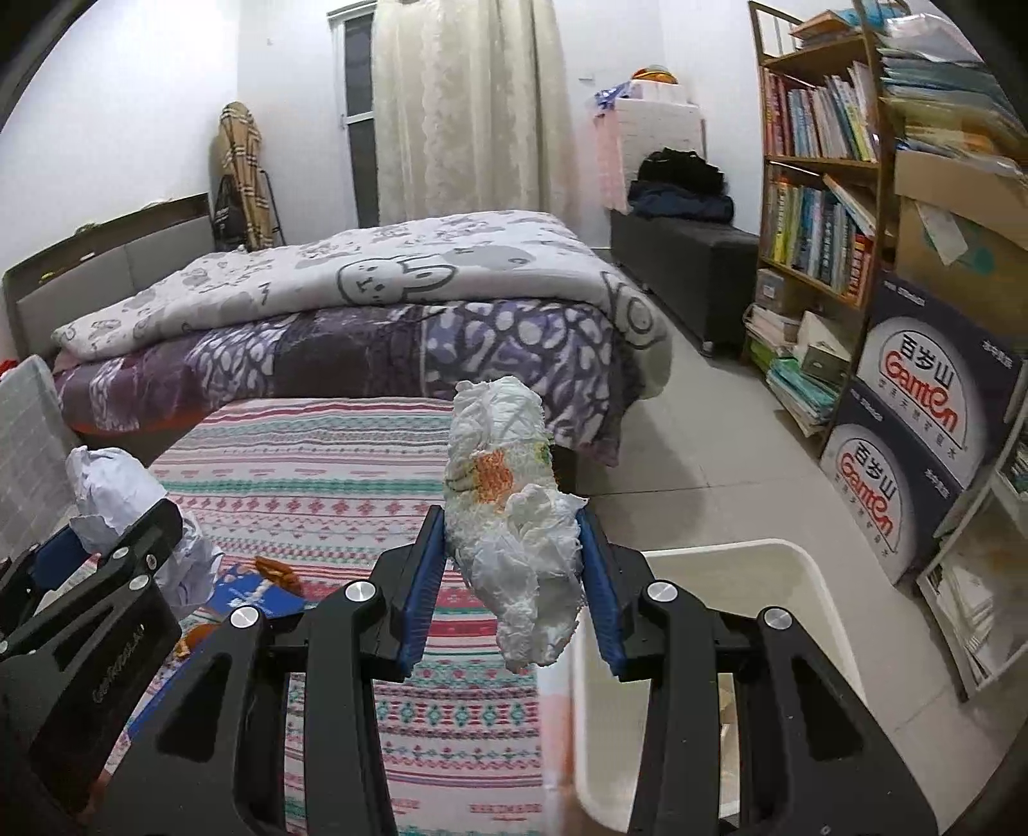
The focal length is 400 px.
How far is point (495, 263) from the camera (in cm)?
58.3
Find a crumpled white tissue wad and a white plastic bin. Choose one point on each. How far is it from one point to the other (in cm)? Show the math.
Crumpled white tissue wad: pixel (514, 515), depth ≈ 10.7 cm
White plastic bin: pixel (823, 592), depth ≈ 23.6 cm
Offset across the image ≈ 28.8 cm
Depth offset = 23.6 - 10.7 = 12.9 cm
Total distance = sqrt(offset across the image^2 + depth offset^2) = sqrt(28.8^2 + 12.9^2) = 31.6 cm
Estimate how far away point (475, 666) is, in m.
0.23
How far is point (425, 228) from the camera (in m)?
1.29
